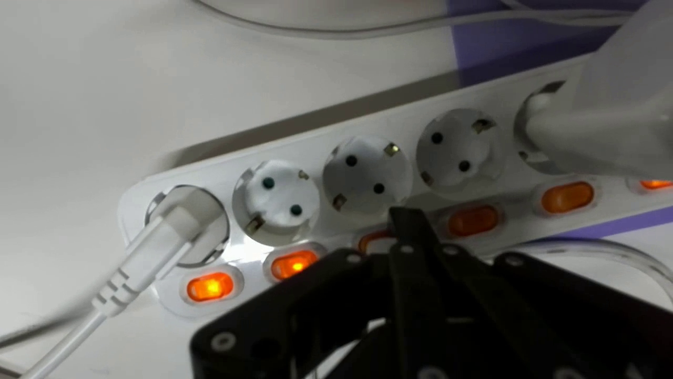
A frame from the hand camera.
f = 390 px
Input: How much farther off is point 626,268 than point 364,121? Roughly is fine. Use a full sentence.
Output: The depth gap between point 364,121 and the farther point 626,268 is 2 inches.
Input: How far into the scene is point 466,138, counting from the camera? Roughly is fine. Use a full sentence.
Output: Point 466,138 sits 7 inches from the camera.
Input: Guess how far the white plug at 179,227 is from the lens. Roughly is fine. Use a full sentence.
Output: The white plug at 179,227 is at a depth of 6 inches.
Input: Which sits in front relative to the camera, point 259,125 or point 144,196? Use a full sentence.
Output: Checking point 259,125 against point 144,196, the one with less depth is point 144,196.
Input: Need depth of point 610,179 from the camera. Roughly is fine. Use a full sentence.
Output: Looking through the camera, point 610,179 is about 7 inches away.
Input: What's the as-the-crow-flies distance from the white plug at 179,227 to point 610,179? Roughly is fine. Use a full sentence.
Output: The Euclidean distance from the white plug at 179,227 to point 610,179 measures 7 inches.
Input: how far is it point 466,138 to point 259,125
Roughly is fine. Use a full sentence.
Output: The vector from point 466,138 to point 259,125 has a length of 4 inches.
